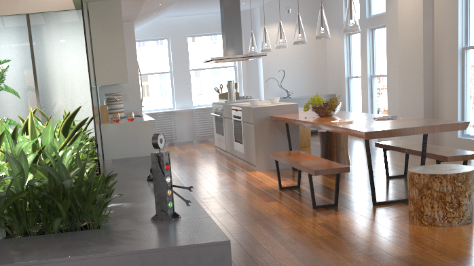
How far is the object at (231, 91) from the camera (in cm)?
960.4
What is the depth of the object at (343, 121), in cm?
589.5
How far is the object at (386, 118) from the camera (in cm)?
587.1
